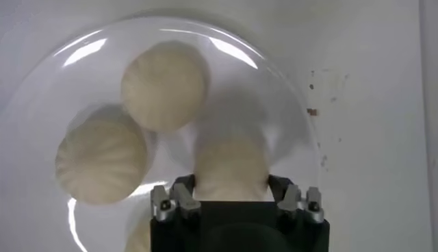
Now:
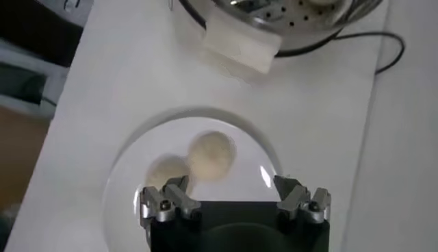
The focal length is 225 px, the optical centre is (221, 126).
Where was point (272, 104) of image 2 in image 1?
out of view
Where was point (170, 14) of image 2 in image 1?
out of view
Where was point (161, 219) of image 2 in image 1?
on the gripper
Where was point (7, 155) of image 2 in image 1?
out of view
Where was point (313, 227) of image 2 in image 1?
on the gripper
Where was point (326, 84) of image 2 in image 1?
out of view
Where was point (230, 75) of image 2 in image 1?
out of view
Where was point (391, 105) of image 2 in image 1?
out of view
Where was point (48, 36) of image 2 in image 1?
out of view
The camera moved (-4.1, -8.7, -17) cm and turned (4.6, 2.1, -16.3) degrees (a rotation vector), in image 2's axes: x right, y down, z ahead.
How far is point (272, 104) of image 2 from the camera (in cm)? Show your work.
Match in image 1: out of view, so can't triangulate
Depth by eye ≈ 43.6 cm
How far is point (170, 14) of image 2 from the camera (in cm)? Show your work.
Match in image 1: out of view, so can't triangulate
Depth by eye ≈ 41.9 cm
